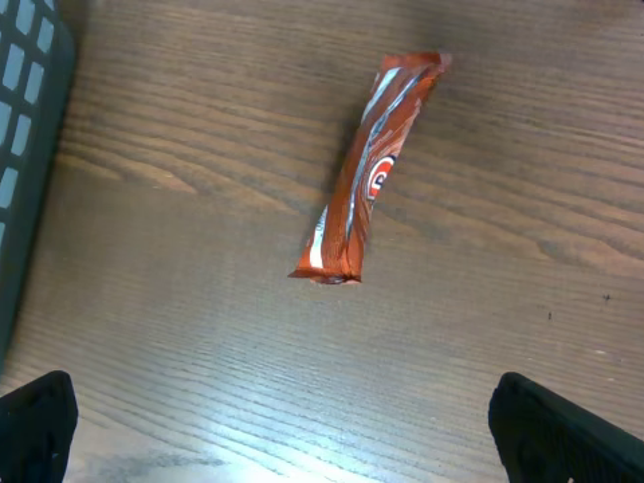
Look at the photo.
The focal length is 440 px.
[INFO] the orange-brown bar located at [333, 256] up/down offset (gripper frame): Down 53 mm
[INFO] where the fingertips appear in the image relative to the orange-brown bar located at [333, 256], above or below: Below
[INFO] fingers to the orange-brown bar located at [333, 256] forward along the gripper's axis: 166 mm
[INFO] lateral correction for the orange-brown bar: Right
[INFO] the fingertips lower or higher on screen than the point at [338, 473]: Higher
